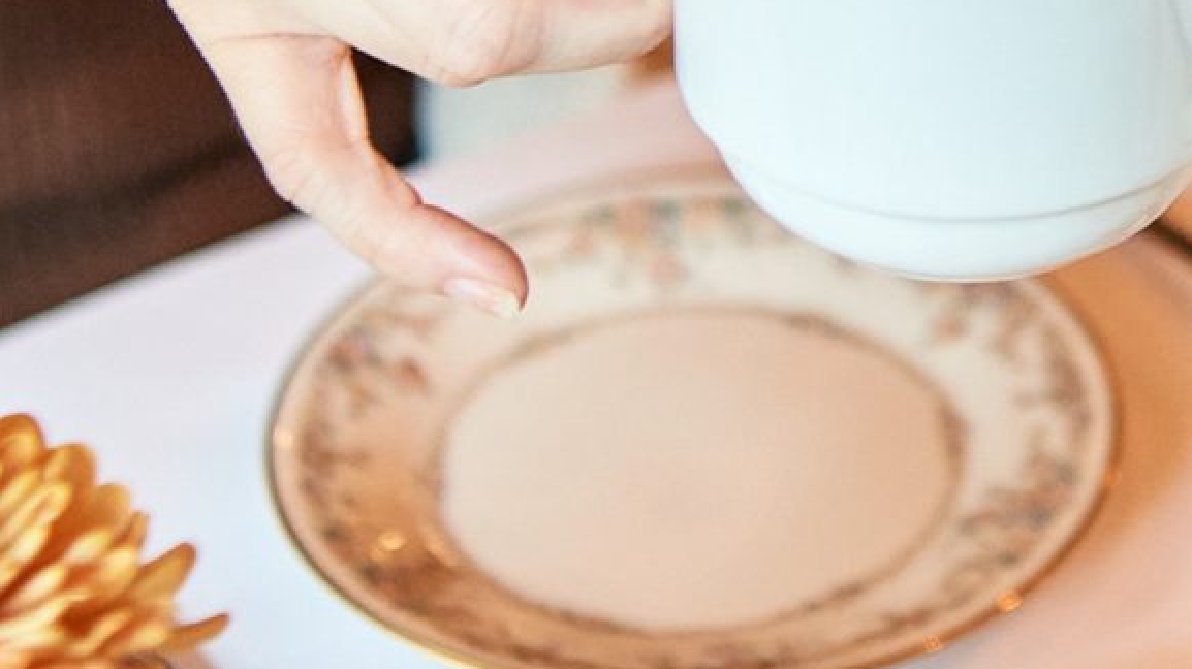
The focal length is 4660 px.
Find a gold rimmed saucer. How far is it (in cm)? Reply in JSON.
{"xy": [691, 455], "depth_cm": 84.0}
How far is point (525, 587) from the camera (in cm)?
81.1
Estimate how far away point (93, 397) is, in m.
0.841
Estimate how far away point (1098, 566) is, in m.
0.820
